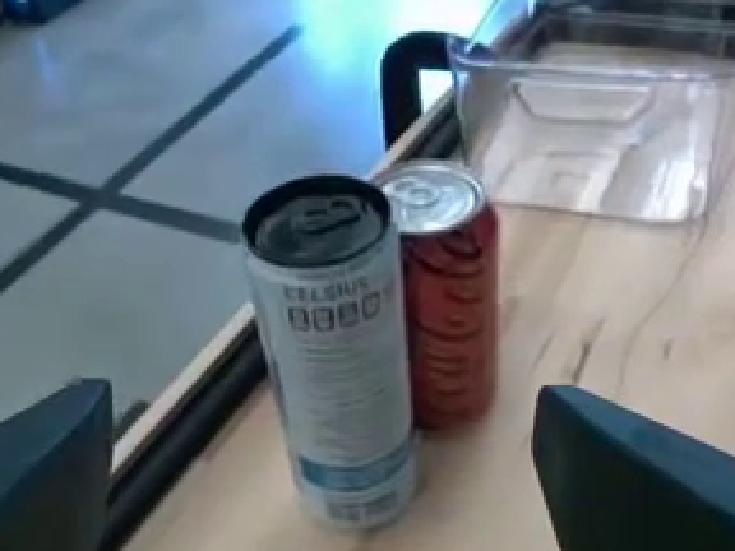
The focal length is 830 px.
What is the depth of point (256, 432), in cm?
42.7
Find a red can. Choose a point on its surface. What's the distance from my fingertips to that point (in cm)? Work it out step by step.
Where the fingertips would meet: at (330, 425), depth: about 11.0 cm
Red can: at (447, 292), depth: about 34.9 cm
Forward = object depth - fingertip depth = 34.9 - 11.0 = 23.9 cm
Right of the fingertips: about 7.2 cm
Down from the fingertips: about -1.4 cm
Straight-line distance = sqrt(forward^2 + right^2 + down^2) = sqrt(23.9^2 + 7.2^2 + (-1.4)^2) = 25.0 cm
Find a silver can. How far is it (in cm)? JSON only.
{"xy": [335, 355], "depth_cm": 30.1}
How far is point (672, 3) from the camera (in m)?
0.673
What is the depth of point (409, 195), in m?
0.360
